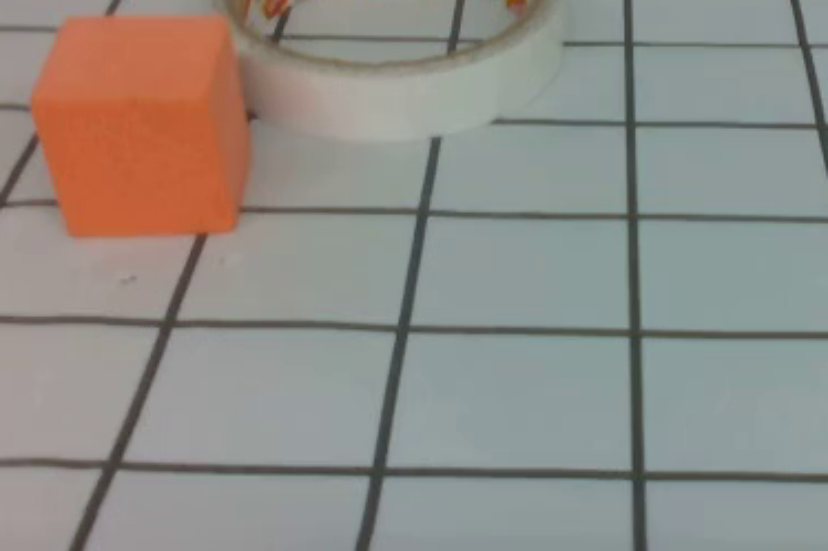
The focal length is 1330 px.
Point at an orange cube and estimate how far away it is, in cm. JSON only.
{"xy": [138, 100], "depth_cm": 26.3}
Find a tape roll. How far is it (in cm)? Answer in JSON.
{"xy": [324, 96], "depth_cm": 30.5}
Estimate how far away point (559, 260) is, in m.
0.282
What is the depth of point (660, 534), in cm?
22.9
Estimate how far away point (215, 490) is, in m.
0.233
